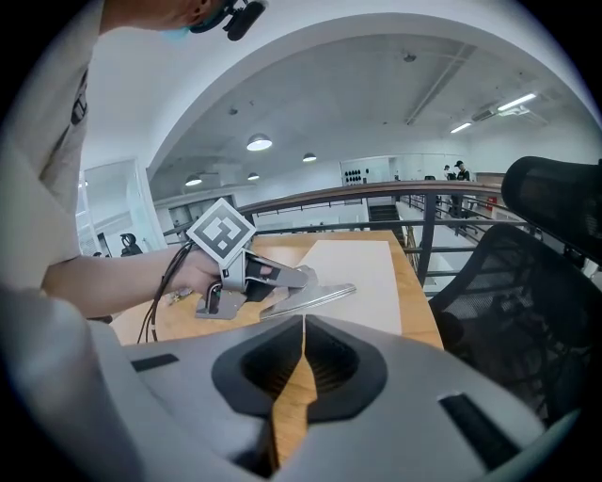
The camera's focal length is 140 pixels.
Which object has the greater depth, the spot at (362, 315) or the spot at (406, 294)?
the spot at (406, 294)
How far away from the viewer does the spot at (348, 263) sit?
~356 mm
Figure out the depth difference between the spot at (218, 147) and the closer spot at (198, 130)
~1299 mm
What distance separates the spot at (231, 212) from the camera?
~171 mm
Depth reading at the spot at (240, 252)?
~169 mm
